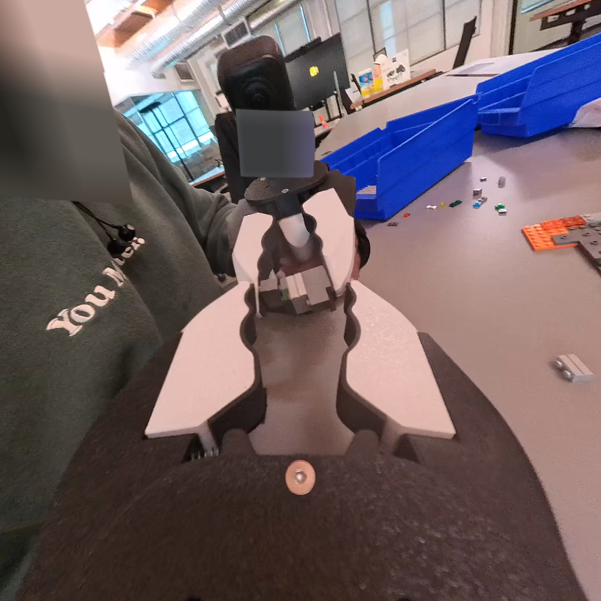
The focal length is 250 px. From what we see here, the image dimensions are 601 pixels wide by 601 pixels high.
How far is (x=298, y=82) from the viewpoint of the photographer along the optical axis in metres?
4.85

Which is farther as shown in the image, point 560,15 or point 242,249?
point 560,15

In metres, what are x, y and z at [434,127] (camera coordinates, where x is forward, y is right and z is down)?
(0.407, 0.217, -0.280)

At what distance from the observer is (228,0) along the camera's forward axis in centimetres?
431.6

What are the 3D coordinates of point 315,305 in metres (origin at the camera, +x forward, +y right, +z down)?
(0.128, 0.008, 0.002)

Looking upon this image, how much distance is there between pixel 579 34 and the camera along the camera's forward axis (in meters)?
2.41

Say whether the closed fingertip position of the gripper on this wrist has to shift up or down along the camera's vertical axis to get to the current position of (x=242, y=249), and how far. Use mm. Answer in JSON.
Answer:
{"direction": "up", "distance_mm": 26}

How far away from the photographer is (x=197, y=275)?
293mm

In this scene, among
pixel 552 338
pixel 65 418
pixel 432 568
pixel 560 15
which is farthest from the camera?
pixel 560 15

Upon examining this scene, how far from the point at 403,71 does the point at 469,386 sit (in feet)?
10.60

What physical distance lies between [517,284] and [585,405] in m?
0.12

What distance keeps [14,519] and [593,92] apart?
0.84 meters

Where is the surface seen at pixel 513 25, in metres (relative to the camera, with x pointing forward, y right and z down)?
(2.968, 2.511, -3.240)

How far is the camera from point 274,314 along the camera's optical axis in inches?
13.68

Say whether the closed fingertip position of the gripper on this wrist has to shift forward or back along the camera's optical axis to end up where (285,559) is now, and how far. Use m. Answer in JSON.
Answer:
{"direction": "back", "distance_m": 0.104}

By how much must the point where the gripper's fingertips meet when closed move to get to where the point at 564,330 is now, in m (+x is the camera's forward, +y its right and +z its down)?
(0.050, 0.203, 0.032)

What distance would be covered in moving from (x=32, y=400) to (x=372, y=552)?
0.648 feet

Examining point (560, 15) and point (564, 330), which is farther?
point (560, 15)

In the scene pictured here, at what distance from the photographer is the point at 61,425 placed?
0.506 ft

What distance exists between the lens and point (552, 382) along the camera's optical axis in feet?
0.56

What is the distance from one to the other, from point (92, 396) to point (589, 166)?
614 mm

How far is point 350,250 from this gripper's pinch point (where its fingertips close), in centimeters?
3.5

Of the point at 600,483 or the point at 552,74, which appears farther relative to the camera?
the point at 552,74

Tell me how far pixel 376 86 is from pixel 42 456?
3.32 m

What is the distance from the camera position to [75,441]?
0.16 metres

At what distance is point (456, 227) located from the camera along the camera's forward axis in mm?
351

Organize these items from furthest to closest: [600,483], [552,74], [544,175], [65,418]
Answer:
[552,74], [544,175], [65,418], [600,483]
